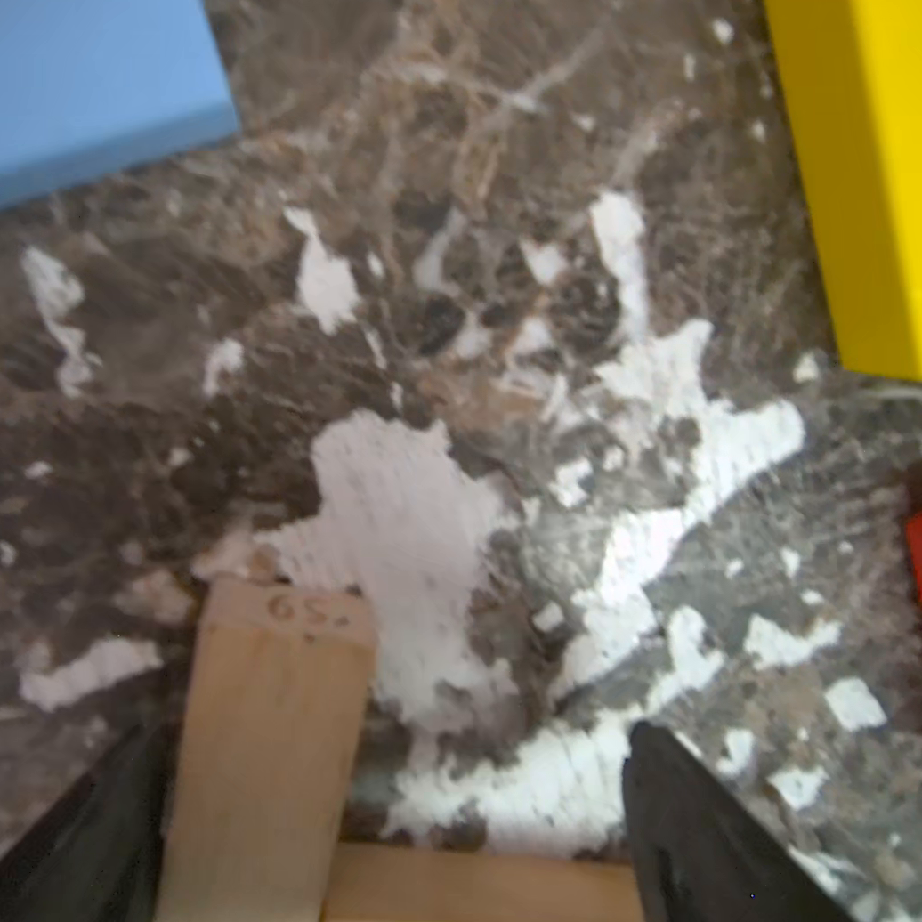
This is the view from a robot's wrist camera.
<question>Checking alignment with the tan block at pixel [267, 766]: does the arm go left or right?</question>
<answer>Going by the photo, left.</answer>
